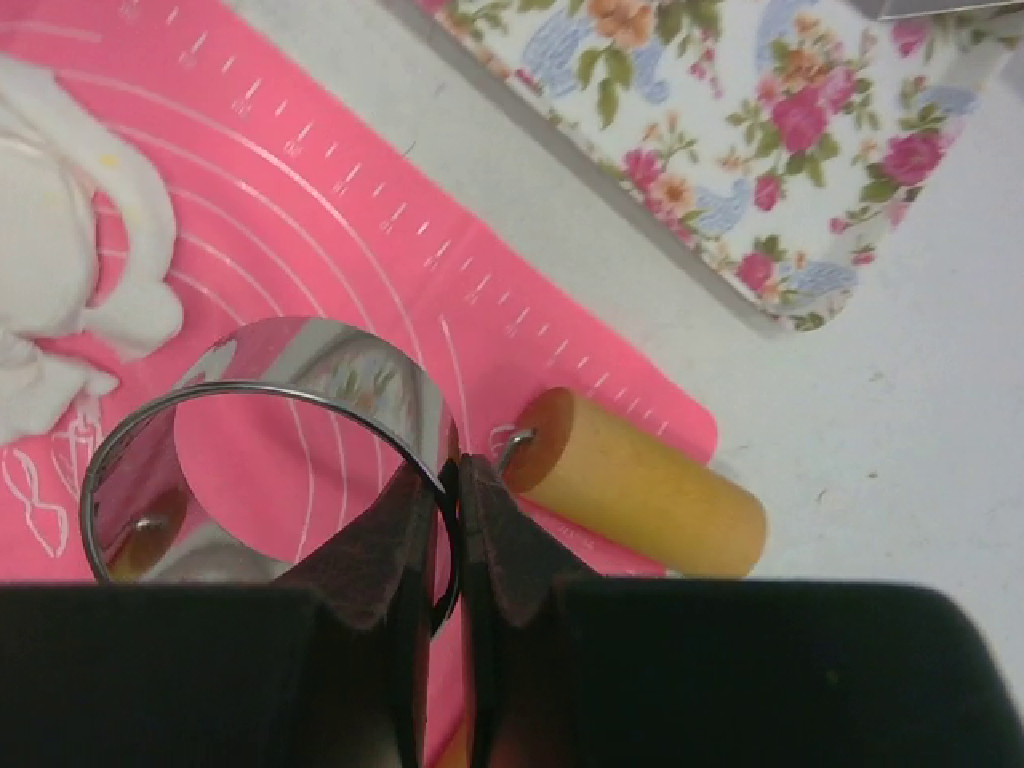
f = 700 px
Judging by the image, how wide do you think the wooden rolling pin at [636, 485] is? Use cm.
3.8
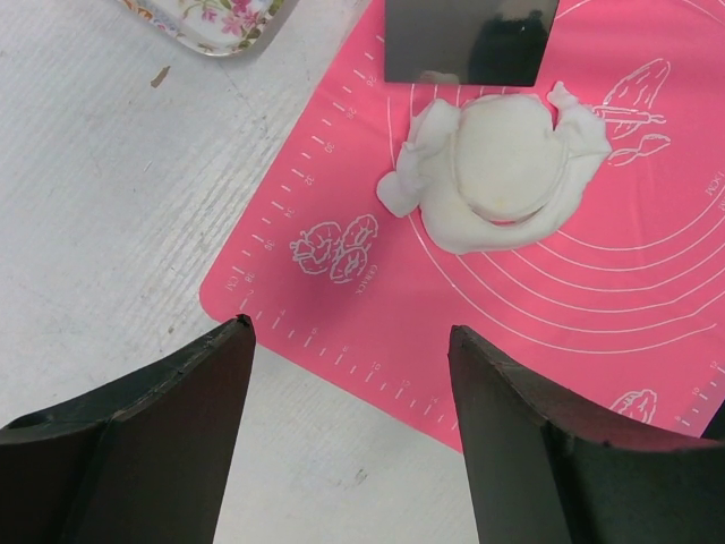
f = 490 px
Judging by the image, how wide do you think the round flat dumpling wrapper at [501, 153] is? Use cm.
5.7
